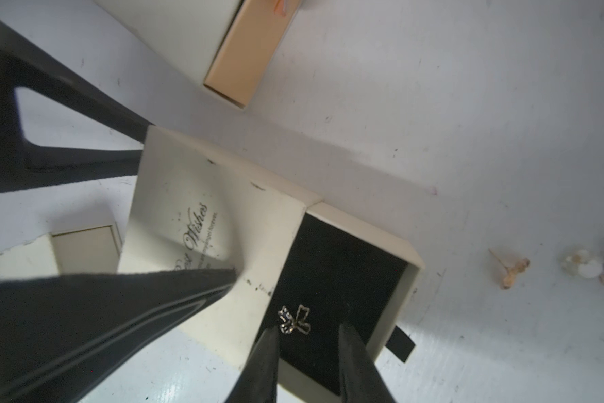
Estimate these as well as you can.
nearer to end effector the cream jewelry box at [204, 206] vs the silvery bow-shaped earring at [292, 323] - The silvery bow-shaped earring.
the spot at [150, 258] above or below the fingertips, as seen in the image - Above.
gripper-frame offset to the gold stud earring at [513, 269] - Right by 9 cm, up by 2 cm and forward by 2 cm.
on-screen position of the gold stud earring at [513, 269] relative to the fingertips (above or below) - Above.
